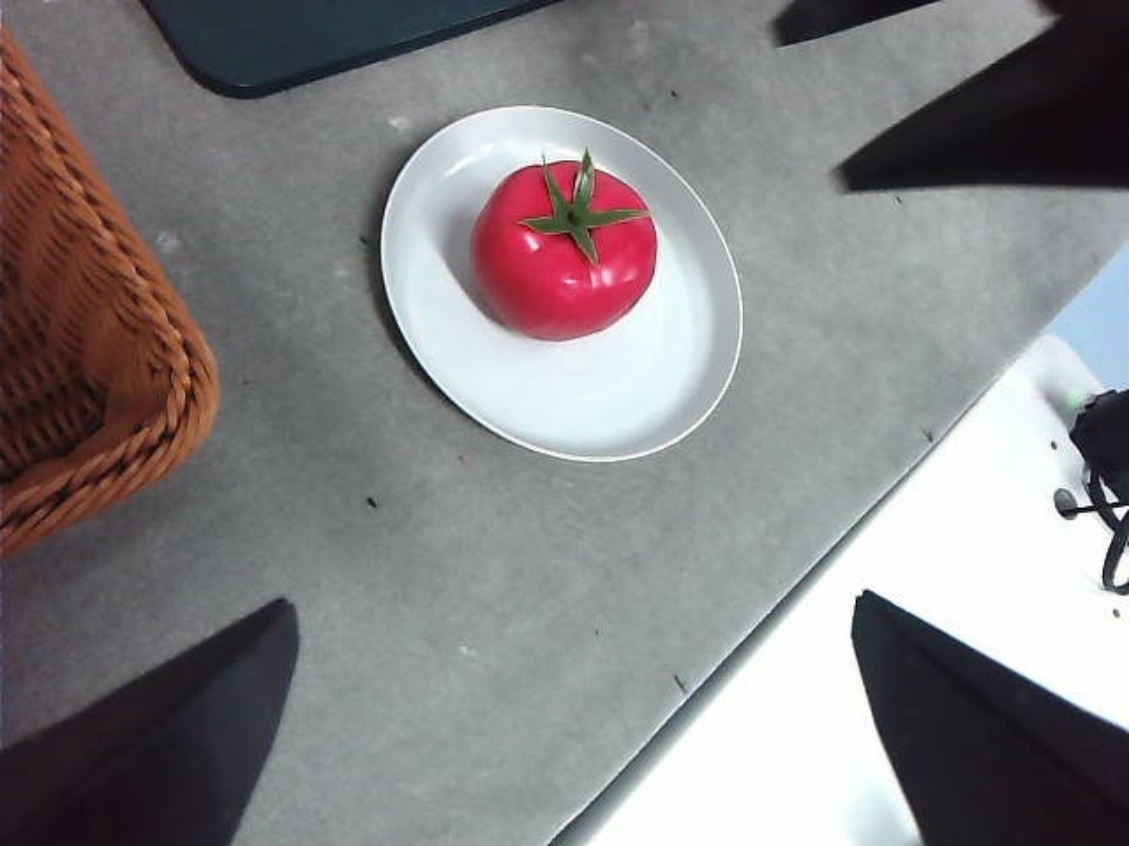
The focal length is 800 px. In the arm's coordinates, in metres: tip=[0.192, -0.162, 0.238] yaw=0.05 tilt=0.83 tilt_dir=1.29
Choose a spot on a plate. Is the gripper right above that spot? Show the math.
Plate: pixel (613, 395)
Going straight down, the gripper lands at: (393, 716)
Offset right in the picture ≈ 0.092 m
Offset up in the picture ≈ 0.149 m
Picture right, in the arm's axes = (cos(yaw), sin(yaw)) = (cos(0.05), sin(0.05)) = (0.999, 0.050)
Picture up, in the arm's axes = (-sin(yaw), cos(yaw)) = (-0.050, 0.999)
Move = offset right * picture right + offset up * picture up = 0.092 * (0.999, 0.050) + 0.149 * (-0.050, 0.999) = (0.084, 0.153) m
New position = tip + move = (0.192, -0.162) + (0.084, 0.153) = (0.276, -0.009) m
Length of the move = sqrt(0.084^2 + 0.153^2) = 0.175 m
Lined up (within 0.02 m)? 0.175 >= 0.02, so no
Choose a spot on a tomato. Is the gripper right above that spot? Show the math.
Tomato: pixel (561, 256)
Going straight down, the gripper lands at: (393, 716)
Offset right in the picture ≈ 0.045 m
Offset up in the picture ≈ 0.179 m
Picture right, in the arm's axes = (cos(yaw), sin(yaw)) = (cos(0.05), sin(0.05)) = (0.999, 0.050)
Picture up, in the arm's axes = (-sin(yaw), cos(yaw)) = (-0.050, 0.999)
Move = offset right * picture right + offset up * picture up = 0.045 * (0.999, 0.050) + 0.179 * (-0.050, 0.999) = (0.036, 0.181) m
New position = tip + move = (0.192, -0.162) + (0.036, 0.181) = (0.228, 0.019) m
Length of the move = sqrt(0.036^2 + 0.181^2) = 0.185 m
Lined up (within 0.02 m)? 0.185 >= 0.02, so no
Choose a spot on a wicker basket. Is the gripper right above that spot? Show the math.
Wicker basket: pixel (108, 365)
Going straight down, the gripper lands at: (393, 716)
Offset right in the picture ≈ -0.115 m
Offset up in the picture ≈ 0.113 m
Picture right, in the arm's axes = (cos(yaw), sin(yaw)) = (cos(0.05), sin(0.05)) = (0.999, 0.050)
Picture up, in the arm's axes = (-sin(yaw), cos(yaw)) = (-0.050, 0.999)
Move = offset right * picture right + offset up * picture up = -0.115 * (0.999, 0.050) + 0.113 * (-0.050, 0.999) = (-0.121, 0.107) m
New position = tip + move = (0.192, -0.162) + (-0.121, 0.107) = (0.071, -0.055) m
Length of the move = sqrt((-0.121)^2 + 0.107^2) = 0.162 m
Lined up (within 0.02 m)? 0.162 >= 0.02, so no
